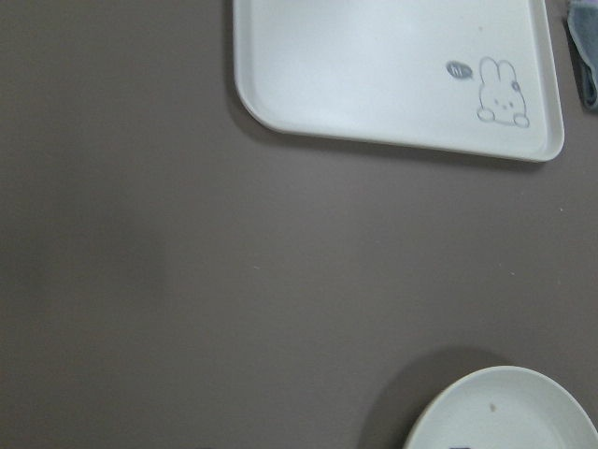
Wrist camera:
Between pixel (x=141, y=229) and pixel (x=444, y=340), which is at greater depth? Comparing pixel (x=141, y=229) with pixel (x=444, y=340), the object at greater depth is pixel (x=444, y=340).
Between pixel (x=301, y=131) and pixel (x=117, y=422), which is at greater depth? Comparing pixel (x=301, y=131) with pixel (x=117, y=422), the object at greater depth is pixel (x=301, y=131).
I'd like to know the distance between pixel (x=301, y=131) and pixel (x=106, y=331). The 3D distance between pixel (x=301, y=131) and pixel (x=106, y=331) comes to 6.9 inches.
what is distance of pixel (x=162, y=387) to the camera From the lens, pixel (x=162, y=387) is about 9.6 inches away.
